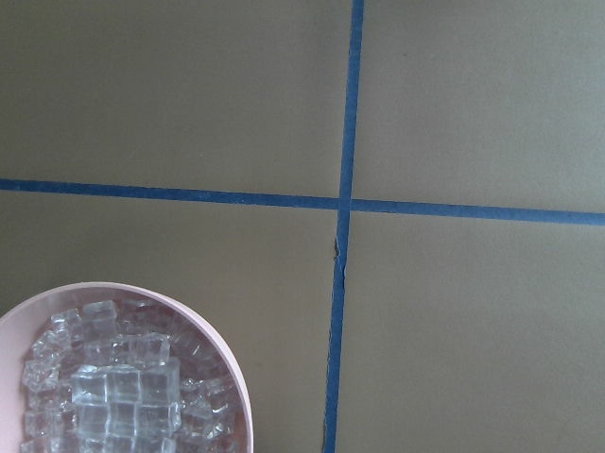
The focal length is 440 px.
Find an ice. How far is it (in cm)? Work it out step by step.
Location: (161, 379)
Edge pixels: (159, 366), (160, 404)
Size in the image = sqrt((160 - 159)**2 + (404 - 366)**2) = 38 px
Real size ~ 2.7 cm
Distance from the camera = focal length * real size / size in the image = 440 * 2.7 / 38 = 31.3 cm
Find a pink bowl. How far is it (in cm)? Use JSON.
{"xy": [22, 325], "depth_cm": 30.4}
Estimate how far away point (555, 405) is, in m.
0.355
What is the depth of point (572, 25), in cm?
37.0
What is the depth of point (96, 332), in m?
0.326
